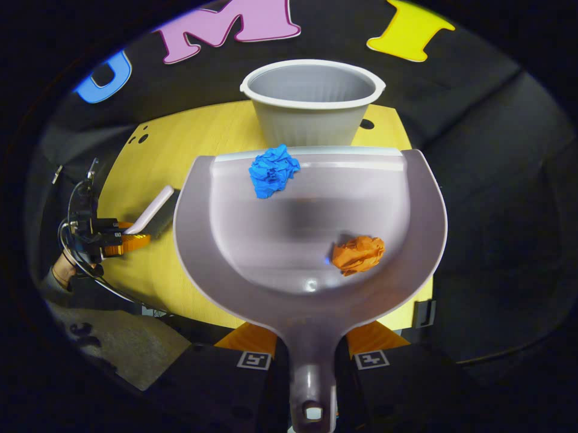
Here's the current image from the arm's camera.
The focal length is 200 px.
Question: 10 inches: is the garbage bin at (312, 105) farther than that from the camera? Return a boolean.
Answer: False

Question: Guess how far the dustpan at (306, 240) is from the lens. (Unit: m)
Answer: 0.154 meters.

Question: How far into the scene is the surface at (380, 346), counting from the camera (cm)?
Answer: 6.8 centimeters.

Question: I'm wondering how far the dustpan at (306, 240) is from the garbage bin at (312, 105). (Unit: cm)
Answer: 17.8 centimeters.

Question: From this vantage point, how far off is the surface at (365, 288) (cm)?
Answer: 13.0 centimeters.

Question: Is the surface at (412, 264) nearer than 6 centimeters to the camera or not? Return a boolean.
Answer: False

